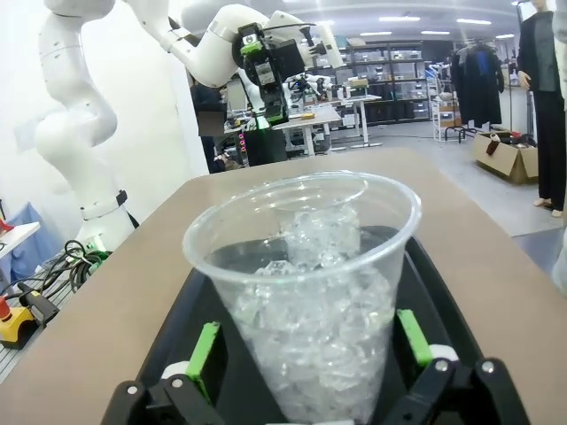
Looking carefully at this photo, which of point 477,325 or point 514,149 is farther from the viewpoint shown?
point 514,149

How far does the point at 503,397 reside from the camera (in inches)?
2.61

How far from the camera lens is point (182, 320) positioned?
29.0cm

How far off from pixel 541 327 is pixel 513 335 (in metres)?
0.03

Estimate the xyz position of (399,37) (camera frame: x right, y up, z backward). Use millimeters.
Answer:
(2155, 3282, -4797)

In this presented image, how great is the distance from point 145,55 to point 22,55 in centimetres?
115.1

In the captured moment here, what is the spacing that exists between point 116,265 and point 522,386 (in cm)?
50.8

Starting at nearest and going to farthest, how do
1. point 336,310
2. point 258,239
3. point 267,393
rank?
point 336,310
point 258,239
point 267,393

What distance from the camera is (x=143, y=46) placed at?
1.48 meters

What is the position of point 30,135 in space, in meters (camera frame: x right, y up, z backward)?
(-1.795, 0.632, -1.801)

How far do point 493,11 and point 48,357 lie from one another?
23.781 ft

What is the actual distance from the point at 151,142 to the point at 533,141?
374.3 cm

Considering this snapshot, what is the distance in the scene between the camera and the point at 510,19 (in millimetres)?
4098

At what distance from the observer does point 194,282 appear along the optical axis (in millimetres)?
342

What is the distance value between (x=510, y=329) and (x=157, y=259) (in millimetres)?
426

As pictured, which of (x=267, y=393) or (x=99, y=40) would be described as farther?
(x=99, y=40)

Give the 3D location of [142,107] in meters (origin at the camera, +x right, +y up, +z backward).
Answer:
(-0.752, 0.641, -1.615)

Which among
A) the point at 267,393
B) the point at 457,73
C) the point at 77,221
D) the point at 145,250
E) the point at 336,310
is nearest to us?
the point at 336,310

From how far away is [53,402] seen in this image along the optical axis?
0.21 metres

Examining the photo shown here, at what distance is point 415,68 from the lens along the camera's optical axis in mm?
4989

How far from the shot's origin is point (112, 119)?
711 millimetres

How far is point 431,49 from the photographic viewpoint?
15.798 ft

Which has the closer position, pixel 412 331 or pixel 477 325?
pixel 412 331
